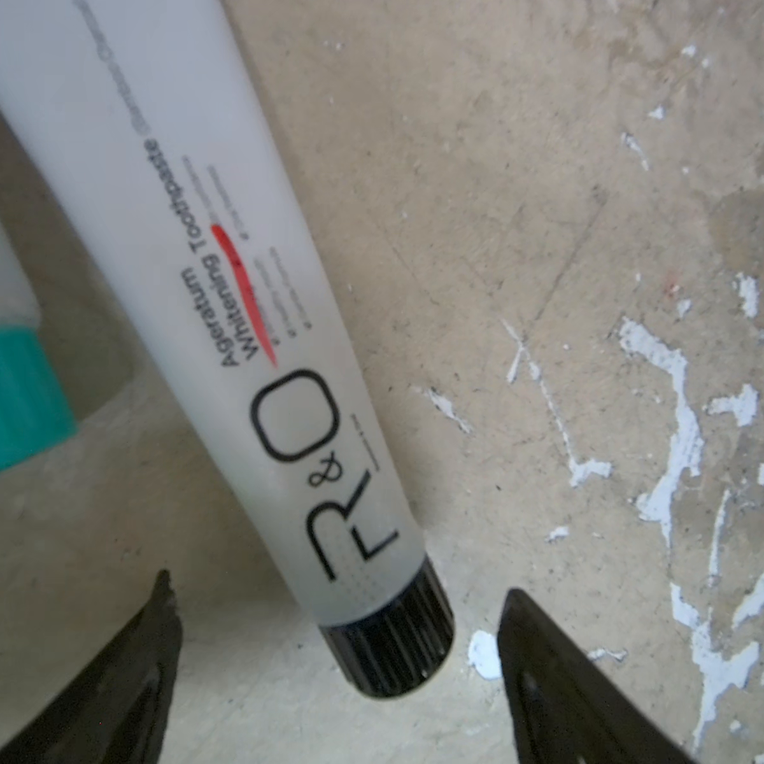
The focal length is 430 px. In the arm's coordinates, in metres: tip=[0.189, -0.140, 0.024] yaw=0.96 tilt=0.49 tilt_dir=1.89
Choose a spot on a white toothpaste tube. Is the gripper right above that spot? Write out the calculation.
White toothpaste tube: at (118, 83)
Spot straight below the gripper: (346, 618)
Error right in the image ≈ -0.041 m
Error up in the image ≈ 0.100 m
Image right, in the arm's axes = (cos(yaw), sin(yaw)) = (cos(0.96), sin(0.96)) = (0.574, 0.819)
Image up, in the arm's axes = (-sin(yaw), cos(yaw)) = (-0.819, 0.574)
Move = error right × image right + error up × image up = -0.041 × (0.574, 0.819) + 0.100 × (-0.819, 0.574) = (-0.105, 0.024) m
Goal = tip + move = (0.189, -0.140) + (-0.105, 0.024) = (0.084, -0.116) m
Length of the move = √((-0.105)² + 0.024²) = 0.108 m
Lined up (within 0.02 m)? 0.108 ≥ 0.02, so no
